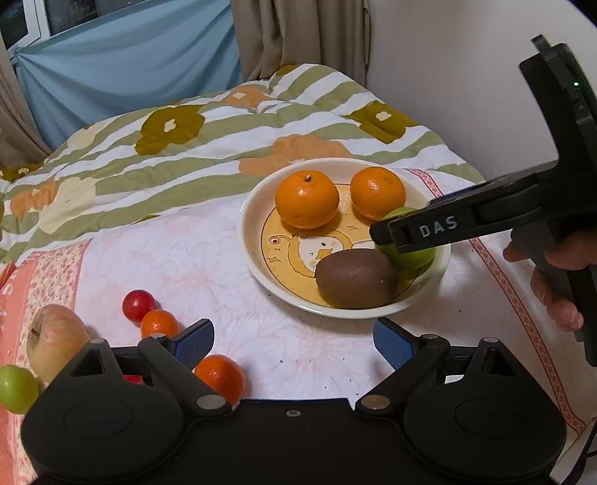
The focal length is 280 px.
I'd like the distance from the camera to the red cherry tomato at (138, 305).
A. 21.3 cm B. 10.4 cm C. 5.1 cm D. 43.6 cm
A
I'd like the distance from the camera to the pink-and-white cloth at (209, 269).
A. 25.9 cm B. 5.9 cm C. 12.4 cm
A
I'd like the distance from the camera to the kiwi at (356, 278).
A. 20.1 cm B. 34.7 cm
A
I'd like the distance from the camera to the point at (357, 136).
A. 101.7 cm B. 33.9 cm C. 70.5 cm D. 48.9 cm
C
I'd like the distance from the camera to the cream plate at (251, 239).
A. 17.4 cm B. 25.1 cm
B
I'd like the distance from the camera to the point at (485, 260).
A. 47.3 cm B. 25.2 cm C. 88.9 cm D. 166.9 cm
B
